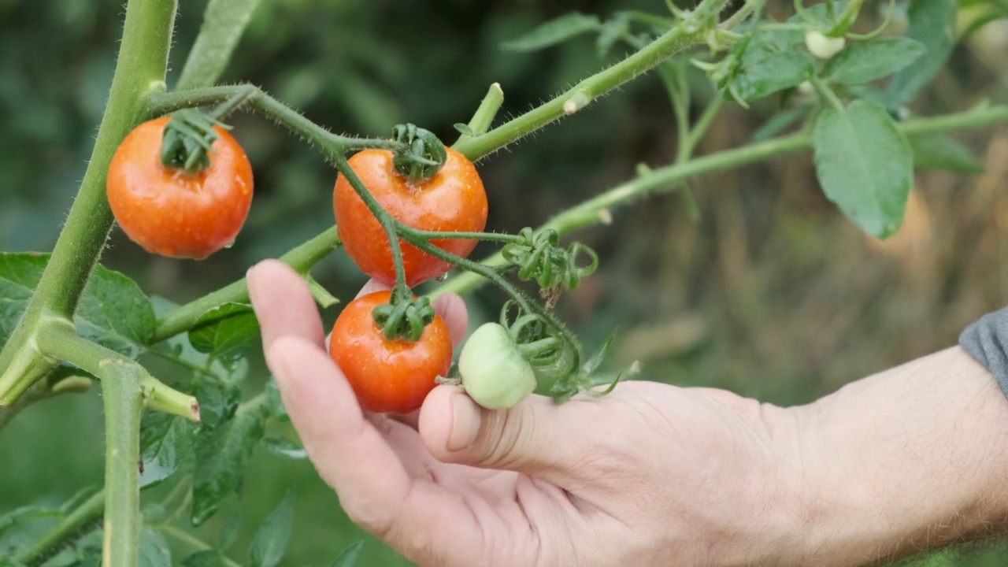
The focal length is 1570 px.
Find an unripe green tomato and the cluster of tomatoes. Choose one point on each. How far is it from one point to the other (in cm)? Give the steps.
Unripe green tomato: at (495, 368), depth ≈ 52.8 cm
Cluster of tomatoes: at (225, 208), depth ≈ 51.0 cm
Offset in the image plane ≈ 10.3 cm
Depth offset = 52.8 - 51.0 = 1.8 cm
Total distance = √(offset in the image plane² + depth offset²) = √(10.3² + 1.8²) = 10.5 cm
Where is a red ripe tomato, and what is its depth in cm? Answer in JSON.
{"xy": [411, 210], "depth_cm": 54.1}
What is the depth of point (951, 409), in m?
0.711
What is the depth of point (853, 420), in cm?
71.2
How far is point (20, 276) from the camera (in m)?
0.581
